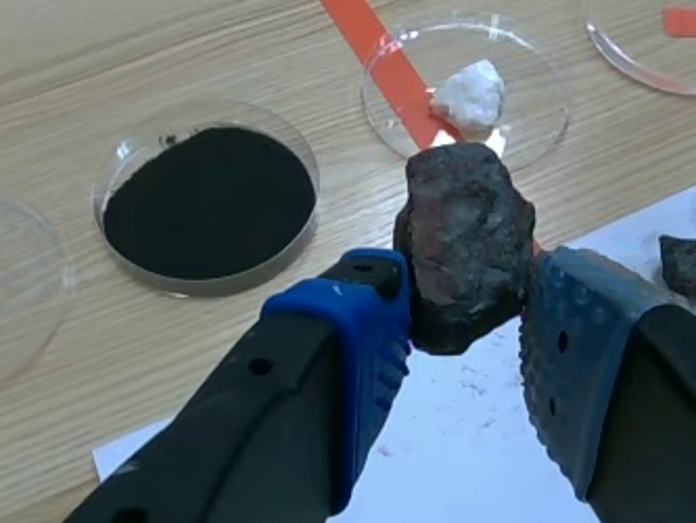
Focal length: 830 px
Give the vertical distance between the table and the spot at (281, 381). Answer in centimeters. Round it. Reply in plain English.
Its height is 17 cm.
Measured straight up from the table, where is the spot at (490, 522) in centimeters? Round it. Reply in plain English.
It's 0 cm up.
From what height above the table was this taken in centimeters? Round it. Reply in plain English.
It's 27 cm up.
